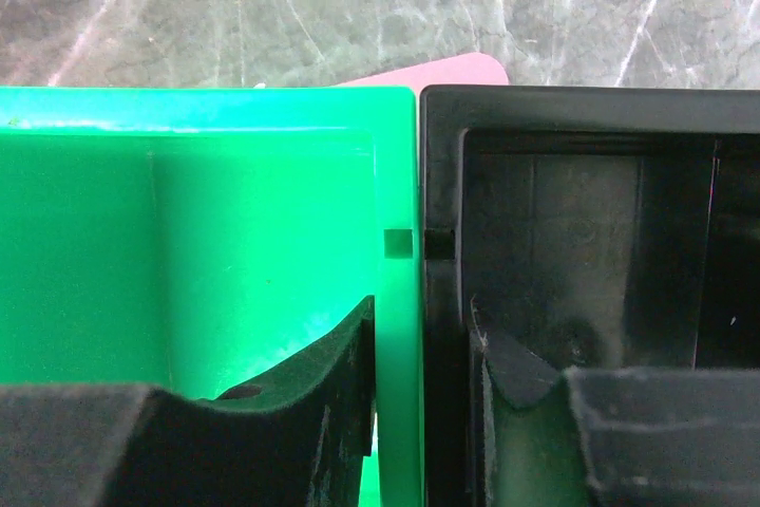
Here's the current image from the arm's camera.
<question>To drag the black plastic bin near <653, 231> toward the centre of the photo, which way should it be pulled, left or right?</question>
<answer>left</answer>
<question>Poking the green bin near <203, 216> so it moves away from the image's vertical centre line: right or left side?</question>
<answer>right</answer>
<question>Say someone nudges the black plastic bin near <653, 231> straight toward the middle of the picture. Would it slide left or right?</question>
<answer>left</answer>
